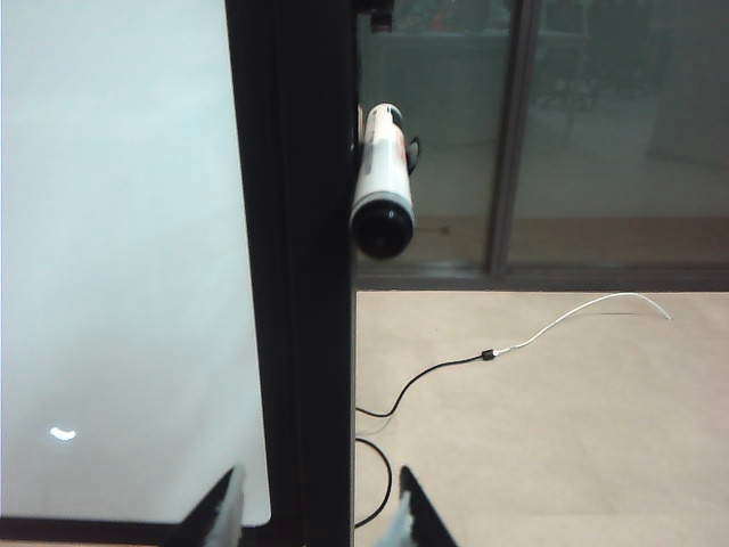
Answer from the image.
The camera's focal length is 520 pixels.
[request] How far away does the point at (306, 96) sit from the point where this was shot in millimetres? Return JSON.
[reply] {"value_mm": 145}
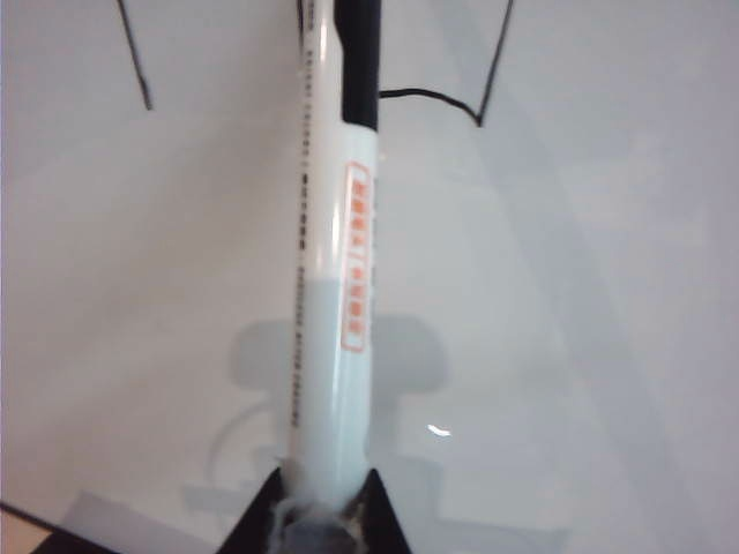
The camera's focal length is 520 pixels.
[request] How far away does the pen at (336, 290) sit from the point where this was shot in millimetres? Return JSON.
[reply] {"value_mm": 92}
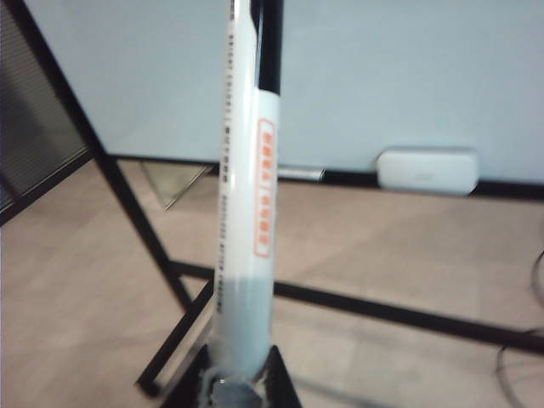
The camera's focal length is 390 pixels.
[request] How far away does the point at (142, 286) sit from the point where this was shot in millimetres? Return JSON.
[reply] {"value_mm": 1563}
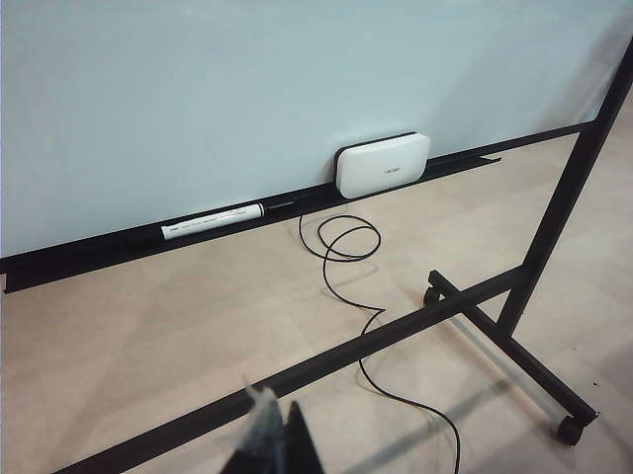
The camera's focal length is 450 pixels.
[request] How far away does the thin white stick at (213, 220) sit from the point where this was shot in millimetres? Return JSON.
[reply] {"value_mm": 471}
